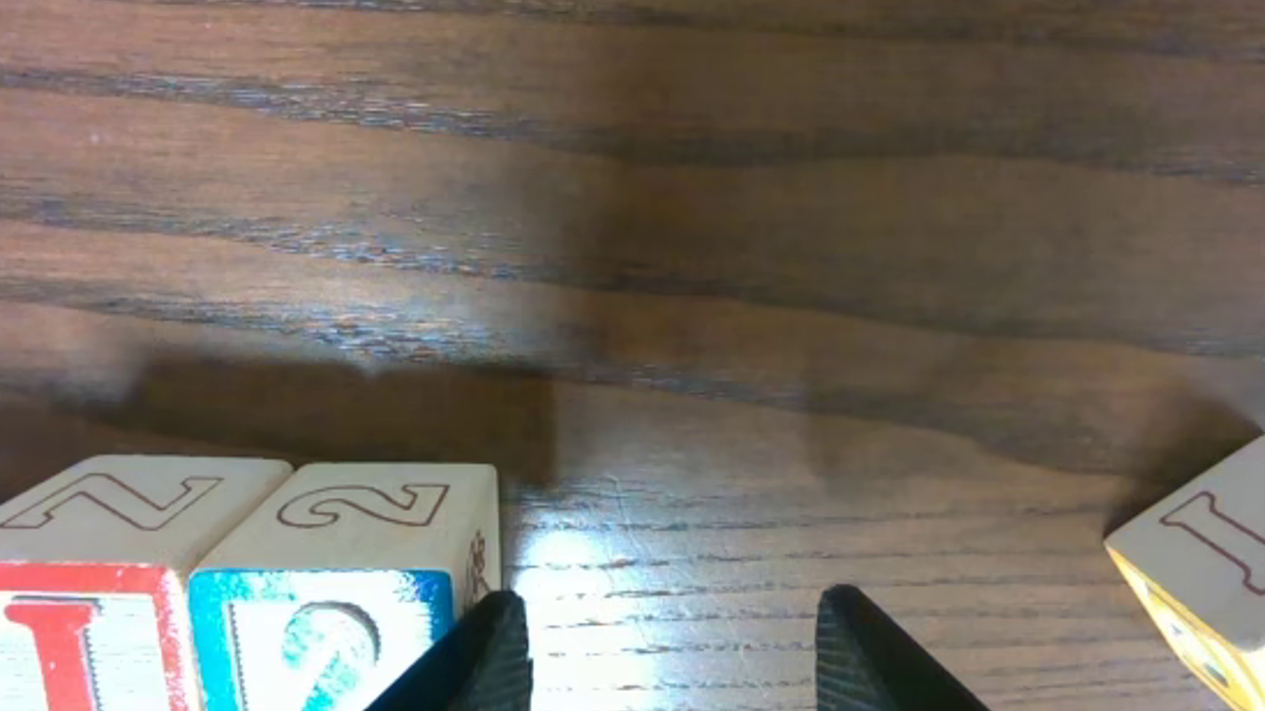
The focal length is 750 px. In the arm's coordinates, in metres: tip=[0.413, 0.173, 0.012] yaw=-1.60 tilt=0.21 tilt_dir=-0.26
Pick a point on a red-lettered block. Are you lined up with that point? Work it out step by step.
Red-lettered block: at (65, 707)
Where the gripper would land: (655, 560)
Error right in the picture ≈ -0.070 m
Error up in the picture ≈ -0.003 m
Picture right, in the arm's axes = (cos(yaw), sin(yaw)) = (cos(-1.60), sin(-1.60)) = (-0.029, -1.000)
Picture up, in the arm's axes = (-sin(yaw), cos(yaw)) = (1.000, -0.029)
Move = error right · picture right + error up · picture up = -0.070 · (-0.029, -1.000) + (-0.003) · (1.000, -0.029) = (-0.001, 0.070) m
New position = tip + move = (0.413, 0.173) + (-0.001, 0.070) = (0.412, 0.243) m
Distance to move = √((-0.001)² + 0.070²) = 0.070 m
Lined up (within 0.02 m)? 0.070 ≥ 0.02, so no
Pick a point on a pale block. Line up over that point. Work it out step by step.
Pale block: at (342, 578)
Where the gripper would land: (655, 560)
Error right in the picture ≈ -0.036 m
Error up in the picture ≈ 0.014 m, after correcting for the viewing angle (in raw pixels, the point is below the landing spot)
Picture right, in the arm's axes = (cos(yaw), sin(yaw)) = (cos(-1.60), sin(-1.60)) = (-0.029, -1.000)
Picture up, in the arm's axes = (-sin(yaw), cos(yaw)) = (1.000, -0.029)
Move = error right · picture right + error up · picture up = -0.036 · (-0.029, -1.000) + 0.014 · (1.000, -0.029) = (0.015, 0.036) m
New position = tip + move = (0.413, 0.173) + (0.015, 0.036) = (0.428, 0.209) m
Distance to move = √(0.015² + 0.036²) = 0.039 m
Lined up to begin with (within 0.02 m)? 0.039 ≥ 0.02, so no
